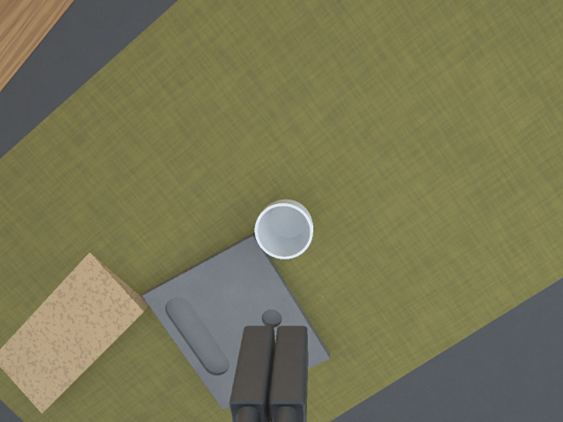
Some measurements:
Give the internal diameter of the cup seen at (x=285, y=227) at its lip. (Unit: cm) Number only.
4.2

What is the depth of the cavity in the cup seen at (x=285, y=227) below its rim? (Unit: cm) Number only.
3.3

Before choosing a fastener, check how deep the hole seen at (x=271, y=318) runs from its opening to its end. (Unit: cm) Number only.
0.7

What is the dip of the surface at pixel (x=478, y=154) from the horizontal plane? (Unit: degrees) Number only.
0

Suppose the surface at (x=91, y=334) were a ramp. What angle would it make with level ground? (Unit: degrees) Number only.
11

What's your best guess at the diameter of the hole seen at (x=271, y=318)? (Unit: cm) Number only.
1.8

